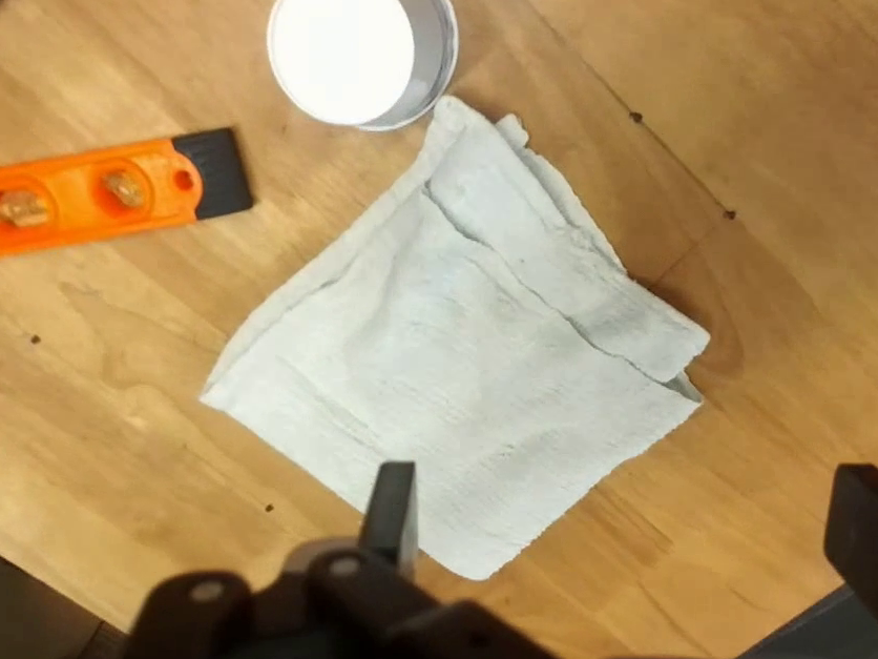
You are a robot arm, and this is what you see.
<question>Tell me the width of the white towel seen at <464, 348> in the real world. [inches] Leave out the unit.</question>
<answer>7.6</answer>
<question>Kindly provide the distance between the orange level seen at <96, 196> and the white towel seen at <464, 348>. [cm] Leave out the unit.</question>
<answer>19.6</answer>
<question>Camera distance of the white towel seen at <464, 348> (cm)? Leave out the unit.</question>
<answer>41.1</answer>
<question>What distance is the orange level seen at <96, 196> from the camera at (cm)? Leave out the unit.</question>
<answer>37.5</answer>
